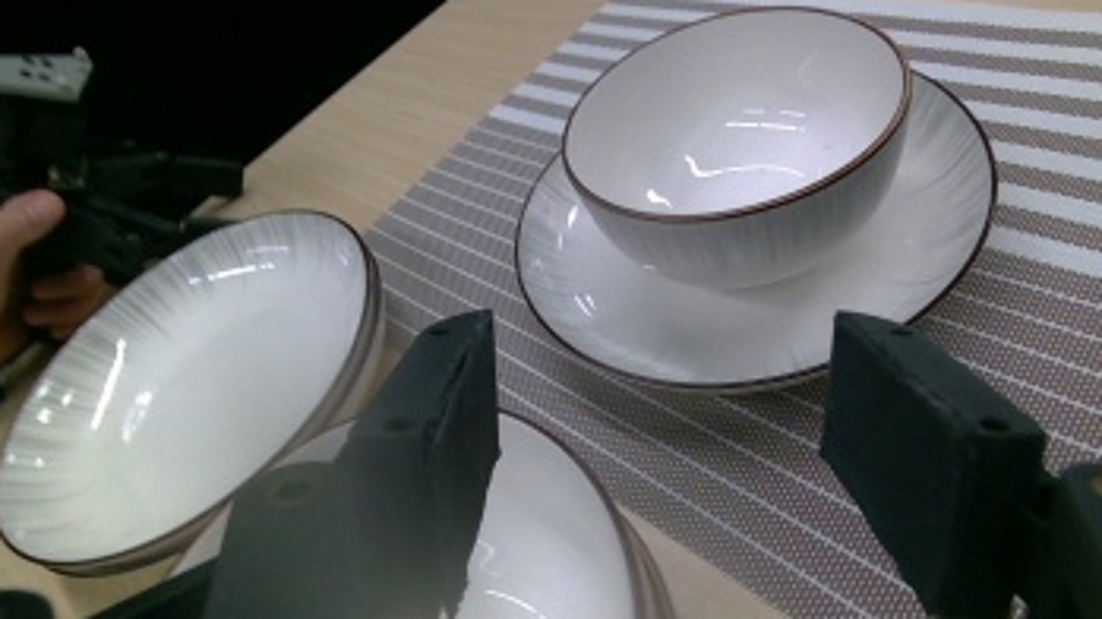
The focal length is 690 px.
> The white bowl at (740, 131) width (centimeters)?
About 11.1 centimeters
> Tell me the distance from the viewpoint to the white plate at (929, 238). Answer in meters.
About 0.247 meters
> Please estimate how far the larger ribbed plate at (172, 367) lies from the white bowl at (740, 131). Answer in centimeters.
About 29.7 centimeters
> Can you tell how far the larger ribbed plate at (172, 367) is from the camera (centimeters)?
About 34.3 centimeters
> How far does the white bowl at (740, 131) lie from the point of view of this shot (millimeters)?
About 265 millimeters
